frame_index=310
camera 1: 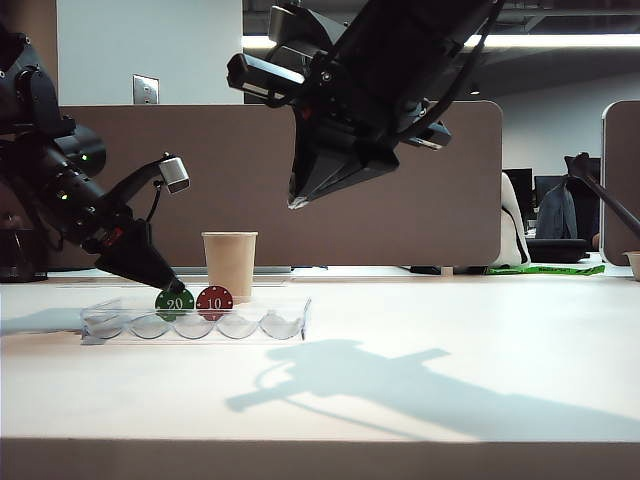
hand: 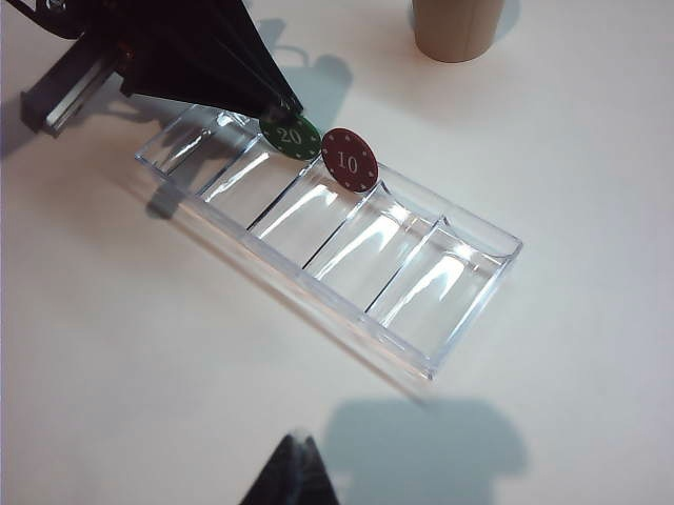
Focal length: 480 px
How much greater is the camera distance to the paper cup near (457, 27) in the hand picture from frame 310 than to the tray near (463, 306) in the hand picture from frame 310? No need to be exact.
about 5 cm
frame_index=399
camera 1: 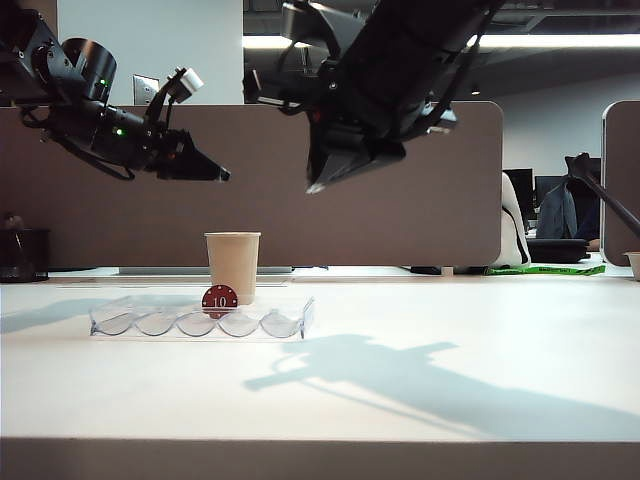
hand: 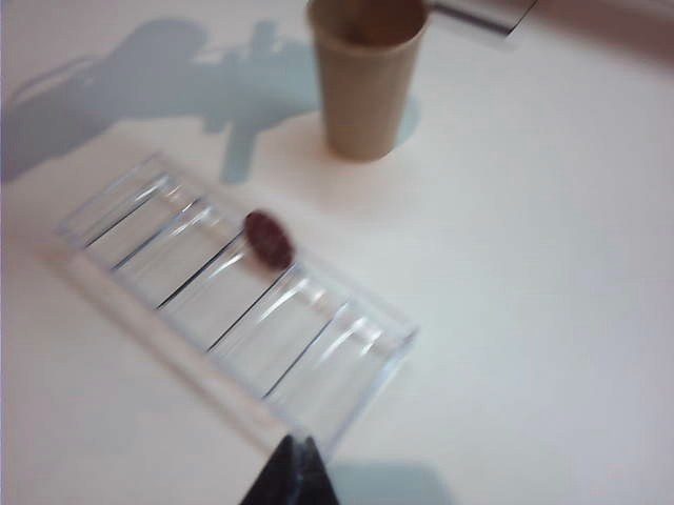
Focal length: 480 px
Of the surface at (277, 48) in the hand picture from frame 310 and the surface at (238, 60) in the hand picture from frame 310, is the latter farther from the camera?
no
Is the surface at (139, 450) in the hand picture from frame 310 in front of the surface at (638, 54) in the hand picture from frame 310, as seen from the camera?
yes
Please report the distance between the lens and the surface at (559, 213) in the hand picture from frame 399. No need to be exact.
about 31 cm
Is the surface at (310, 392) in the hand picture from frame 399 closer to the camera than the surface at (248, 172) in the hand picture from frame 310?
yes
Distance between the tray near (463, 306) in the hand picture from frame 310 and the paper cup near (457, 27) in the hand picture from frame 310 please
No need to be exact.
about 17 cm
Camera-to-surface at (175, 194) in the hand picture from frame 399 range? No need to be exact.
about 32 cm
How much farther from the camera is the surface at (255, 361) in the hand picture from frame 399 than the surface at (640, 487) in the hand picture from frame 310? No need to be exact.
6 cm
